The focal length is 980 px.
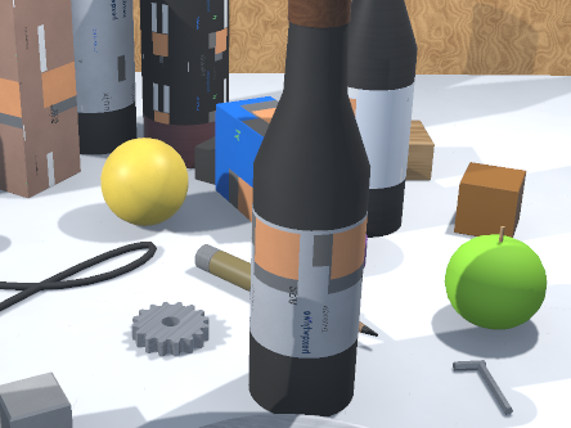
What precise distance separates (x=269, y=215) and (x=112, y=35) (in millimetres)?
395

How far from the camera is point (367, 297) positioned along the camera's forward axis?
66.3 centimetres

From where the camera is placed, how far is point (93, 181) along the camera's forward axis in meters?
0.82

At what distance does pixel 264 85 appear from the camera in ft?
3.49

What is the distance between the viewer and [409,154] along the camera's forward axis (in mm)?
831

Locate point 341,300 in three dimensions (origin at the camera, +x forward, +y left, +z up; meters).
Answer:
(0.515, -0.029, -0.045)

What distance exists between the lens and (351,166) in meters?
0.49

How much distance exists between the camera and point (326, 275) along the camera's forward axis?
19.83 inches

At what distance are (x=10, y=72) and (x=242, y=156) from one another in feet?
0.62

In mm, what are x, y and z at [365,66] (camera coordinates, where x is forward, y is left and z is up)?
(687, -55, 102)

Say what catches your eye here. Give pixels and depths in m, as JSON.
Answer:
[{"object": "bottle", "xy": [309, 217], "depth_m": 0.488}, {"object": "hex key", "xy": [488, 378], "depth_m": 0.577}, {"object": "block", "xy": [34, 419], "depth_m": 0.485}]

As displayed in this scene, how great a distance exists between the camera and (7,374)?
56.5 cm

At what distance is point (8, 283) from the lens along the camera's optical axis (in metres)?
0.65
